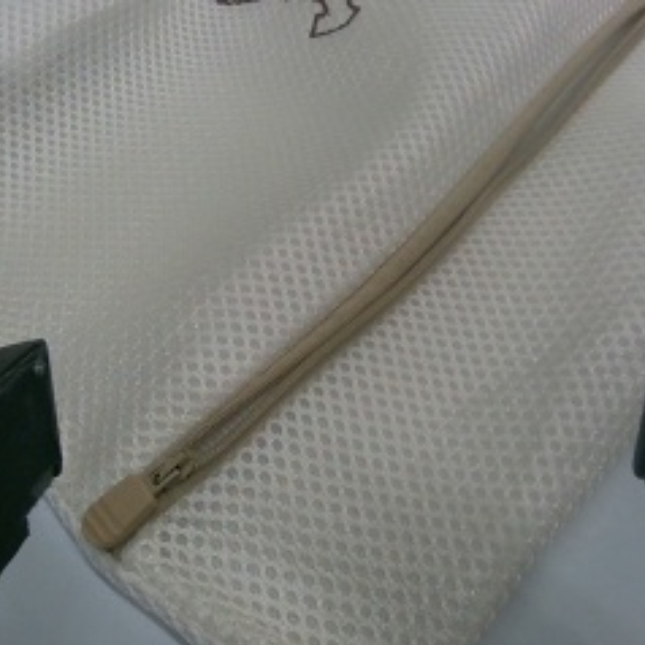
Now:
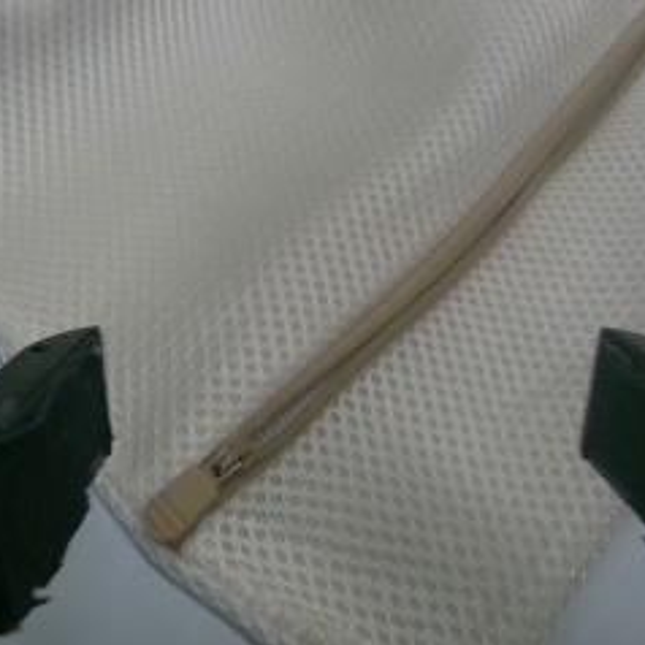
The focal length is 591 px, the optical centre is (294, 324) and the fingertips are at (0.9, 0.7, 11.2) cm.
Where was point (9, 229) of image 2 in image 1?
out of view
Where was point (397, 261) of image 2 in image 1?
[341, 278]
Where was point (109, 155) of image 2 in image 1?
[82, 194]
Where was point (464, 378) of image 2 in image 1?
[407, 387]
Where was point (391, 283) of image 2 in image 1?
[336, 299]
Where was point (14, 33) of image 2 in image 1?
out of view
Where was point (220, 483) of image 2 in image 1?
[158, 491]
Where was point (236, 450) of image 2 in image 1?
[174, 459]
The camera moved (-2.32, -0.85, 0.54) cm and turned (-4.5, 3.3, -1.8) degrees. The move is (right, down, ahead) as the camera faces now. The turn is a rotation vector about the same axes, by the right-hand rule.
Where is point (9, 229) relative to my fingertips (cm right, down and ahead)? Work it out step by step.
In image 1: out of view, so can't triangulate
Estimated depth: about 16.6 cm
Right of the camera = (x - centre x) * depth / focal length = (9 - 294) * 16.6 / 591 = -8.0 cm
Down from the camera = (y - centre y) * depth / focal length = (229 - 324) * 16.6 / 591 = -2.7 cm
Offset = (right, down, depth) - fingertips = (-8.0, -2.7, 16.6) - (0.9, 0.7, 11.2) = (-8.9, -3.4, 5.4) cm
Between the fingers? no
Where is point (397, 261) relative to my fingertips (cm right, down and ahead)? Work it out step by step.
In image 1: (341, 278)
Lens distortion: small
With the camera's turn undone = (341, 278) rotated by (4.5, -3.3, 1.8) degrees = (309, 232)
Shift in x = 309 - 397 = -88 px
Pixels from centre = 309 - 294 = 15 px
Depth = (focal length * move right - pixels from centre * move ahead) / shift = (591 * (-2.32) - 15 * 0.54) / (-88) = (-1371.12 - 8.1) / (-88) = -1379.22 / (-88) = 15.7 cm
Right of the camera = (x - centre x) * depth / focal length = (397 - 294) * 15.7 / 591 = 2.7 cm
Down from the camera = (y - centre y) * depth / focal length = (261 - 324) * 15.7 / 591 = -1.7 cm
Offset = (right, down, depth) - fingertips = (2.7, -1.7, 15.7) - (0.9, 0.7, 11.2) = (1.8, -2.4, 4.5) cm
Between the fingers? no
